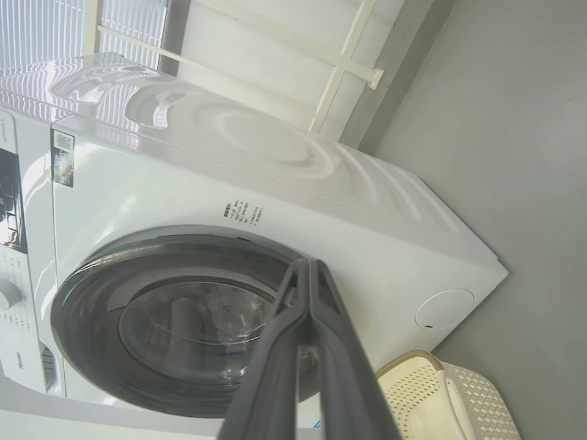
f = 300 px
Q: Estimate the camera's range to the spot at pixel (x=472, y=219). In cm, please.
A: 62.2 cm
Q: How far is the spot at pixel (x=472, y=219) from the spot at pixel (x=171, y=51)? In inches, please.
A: 42.1 in
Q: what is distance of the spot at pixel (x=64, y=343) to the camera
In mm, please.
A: 447 mm
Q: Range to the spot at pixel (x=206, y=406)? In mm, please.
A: 602 mm
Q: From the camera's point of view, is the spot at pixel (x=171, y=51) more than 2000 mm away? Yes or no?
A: no
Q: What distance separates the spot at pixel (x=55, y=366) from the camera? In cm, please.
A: 52.4 cm
